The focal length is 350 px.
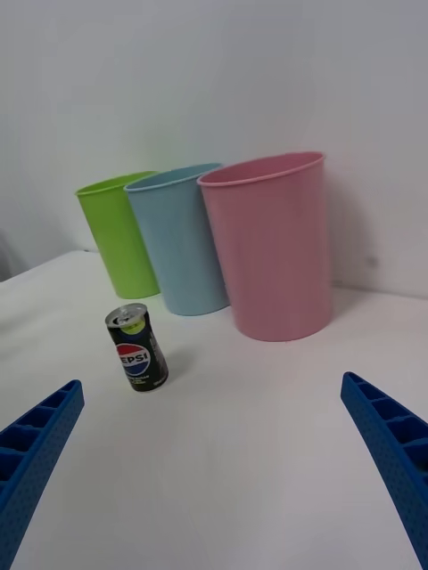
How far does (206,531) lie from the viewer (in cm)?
27.7

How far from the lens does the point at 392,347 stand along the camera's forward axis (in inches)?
16.51

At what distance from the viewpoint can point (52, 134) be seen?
0.929 meters

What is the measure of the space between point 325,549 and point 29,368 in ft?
1.598

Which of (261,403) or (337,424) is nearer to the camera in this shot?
(337,424)

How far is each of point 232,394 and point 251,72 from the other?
17.80 inches

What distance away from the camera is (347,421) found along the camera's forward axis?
1.119 feet

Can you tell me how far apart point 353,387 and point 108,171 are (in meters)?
0.841

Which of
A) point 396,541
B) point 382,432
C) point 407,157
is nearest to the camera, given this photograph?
point 382,432

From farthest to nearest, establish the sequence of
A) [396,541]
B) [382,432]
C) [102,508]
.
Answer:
[102,508] > [396,541] > [382,432]

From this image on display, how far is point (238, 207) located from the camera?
0.404 m

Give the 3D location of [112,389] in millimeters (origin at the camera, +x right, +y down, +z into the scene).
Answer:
(-129, 136, 464)

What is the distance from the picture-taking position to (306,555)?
0.815ft

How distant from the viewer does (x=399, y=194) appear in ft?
1.504

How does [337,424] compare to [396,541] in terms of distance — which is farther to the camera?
[337,424]

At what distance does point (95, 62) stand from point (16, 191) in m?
0.737

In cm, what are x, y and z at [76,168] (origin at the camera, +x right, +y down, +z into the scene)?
(-35.8, -31.9, 93.2)

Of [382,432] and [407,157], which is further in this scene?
[407,157]

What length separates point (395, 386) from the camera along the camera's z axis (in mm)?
366

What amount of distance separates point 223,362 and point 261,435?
13.0cm

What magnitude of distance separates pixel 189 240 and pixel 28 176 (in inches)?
34.57

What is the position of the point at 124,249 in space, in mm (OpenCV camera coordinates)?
(-161, -71, 657)

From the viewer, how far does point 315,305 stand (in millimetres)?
461
